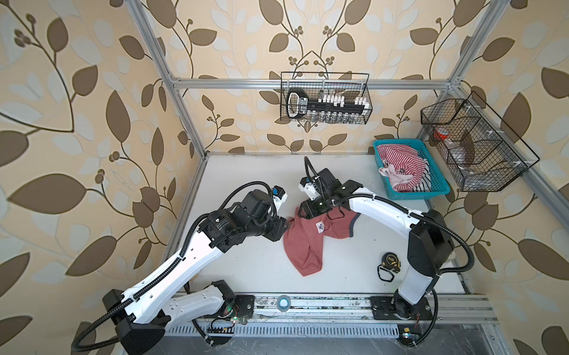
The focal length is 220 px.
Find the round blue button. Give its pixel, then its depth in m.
(283, 303), 0.765 m
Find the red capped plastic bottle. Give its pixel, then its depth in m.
(462, 156), 0.803 m
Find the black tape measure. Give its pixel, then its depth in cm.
(383, 267), 83.5 cm
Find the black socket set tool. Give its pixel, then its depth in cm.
(325, 108), 86.3 cm
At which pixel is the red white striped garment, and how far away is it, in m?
(406, 161), 1.065 m
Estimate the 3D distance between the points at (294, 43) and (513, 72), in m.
0.723
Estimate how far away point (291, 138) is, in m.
1.182
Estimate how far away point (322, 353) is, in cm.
68.1
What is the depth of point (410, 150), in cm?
114.0
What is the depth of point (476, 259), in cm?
82.3
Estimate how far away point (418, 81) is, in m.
0.930
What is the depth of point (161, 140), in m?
0.908
